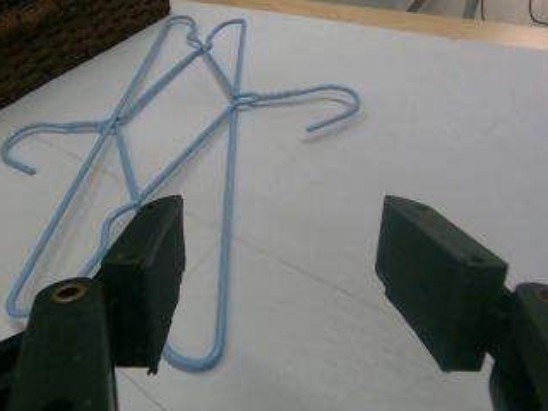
the spot at <172, 377> camera range (mm): 167
depth to the spot at <516, 377> (mm): 67
range to the spot at <300, 144> (mm): 275
estimated 3D distance, the spot at <500, 53> to the spot at <478, 33> (mm): 87
far object the spot at <492, 348> vs the spot at <500, 53>: spot at <500, 53>
